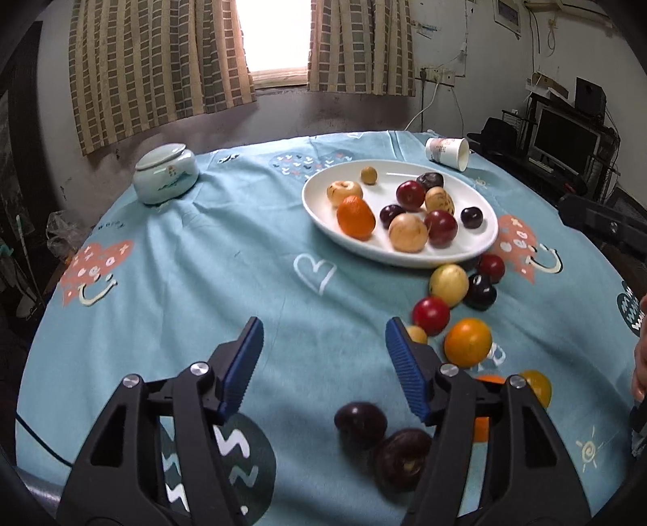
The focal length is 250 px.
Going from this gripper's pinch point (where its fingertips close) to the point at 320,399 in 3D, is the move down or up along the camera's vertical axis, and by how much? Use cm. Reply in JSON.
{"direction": "down", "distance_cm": 6.3}

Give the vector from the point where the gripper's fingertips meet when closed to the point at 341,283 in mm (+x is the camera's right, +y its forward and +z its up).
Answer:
(17, 93, 11)

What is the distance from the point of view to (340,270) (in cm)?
24.1

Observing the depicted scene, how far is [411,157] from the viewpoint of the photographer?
0.501m

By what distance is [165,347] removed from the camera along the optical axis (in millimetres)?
175

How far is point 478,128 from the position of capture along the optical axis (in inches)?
42.50

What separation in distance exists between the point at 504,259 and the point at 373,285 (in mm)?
179

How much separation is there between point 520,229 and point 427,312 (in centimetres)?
25.5

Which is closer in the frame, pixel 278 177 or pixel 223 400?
pixel 223 400

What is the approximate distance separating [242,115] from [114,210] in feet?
2.399

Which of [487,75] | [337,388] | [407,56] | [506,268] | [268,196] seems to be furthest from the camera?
[487,75]

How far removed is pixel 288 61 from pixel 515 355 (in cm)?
114.3

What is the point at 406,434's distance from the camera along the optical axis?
11.4cm

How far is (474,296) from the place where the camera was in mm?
193

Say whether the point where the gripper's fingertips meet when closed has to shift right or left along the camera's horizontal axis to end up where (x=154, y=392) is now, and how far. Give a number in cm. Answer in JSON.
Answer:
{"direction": "left", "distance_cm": 5.9}

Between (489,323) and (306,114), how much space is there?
1044 millimetres

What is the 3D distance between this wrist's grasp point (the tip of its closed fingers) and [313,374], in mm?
62

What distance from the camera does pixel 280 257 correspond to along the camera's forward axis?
256mm

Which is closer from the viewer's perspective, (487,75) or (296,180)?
(296,180)

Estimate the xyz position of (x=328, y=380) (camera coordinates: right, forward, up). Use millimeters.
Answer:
(4, 162, -88)

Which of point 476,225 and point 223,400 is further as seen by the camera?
point 476,225

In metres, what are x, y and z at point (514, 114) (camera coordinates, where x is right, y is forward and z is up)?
(1.063, 0.895, 0.789)

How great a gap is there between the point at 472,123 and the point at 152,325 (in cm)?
155.7

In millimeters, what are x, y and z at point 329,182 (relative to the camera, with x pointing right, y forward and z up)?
(10, 354, 108)

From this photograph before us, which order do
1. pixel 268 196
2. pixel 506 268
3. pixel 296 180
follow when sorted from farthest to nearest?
1. pixel 296 180
2. pixel 268 196
3. pixel 506 268

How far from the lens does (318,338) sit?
0.621ft

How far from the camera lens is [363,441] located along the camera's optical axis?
0.378ft
